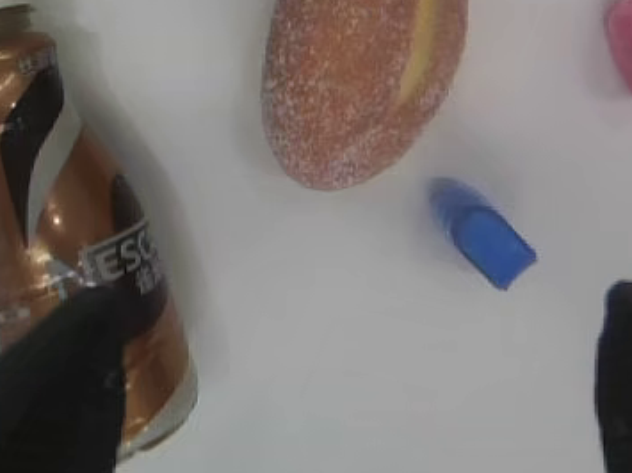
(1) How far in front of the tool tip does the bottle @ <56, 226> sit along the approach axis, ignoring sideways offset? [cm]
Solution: About 13.9 centimetres.
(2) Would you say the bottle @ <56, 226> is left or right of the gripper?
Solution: Left.
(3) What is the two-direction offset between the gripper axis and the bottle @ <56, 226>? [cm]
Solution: Left by 9.2 centimetres, then down by 5.6 centimetres.
